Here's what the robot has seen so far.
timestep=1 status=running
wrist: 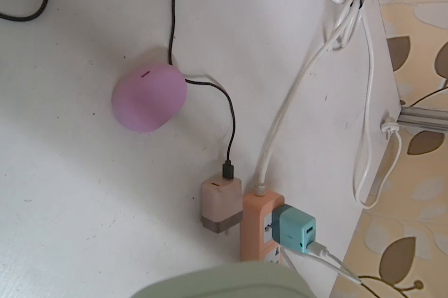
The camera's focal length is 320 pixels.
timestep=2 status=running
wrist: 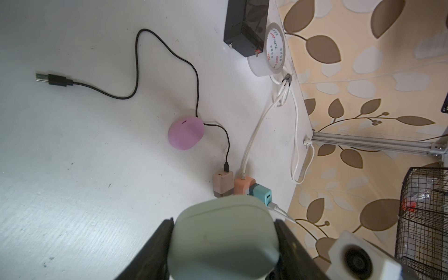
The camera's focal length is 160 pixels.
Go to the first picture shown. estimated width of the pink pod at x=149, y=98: 5.9 centimeters
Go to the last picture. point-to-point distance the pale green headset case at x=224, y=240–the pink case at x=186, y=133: 18.2 centimeters
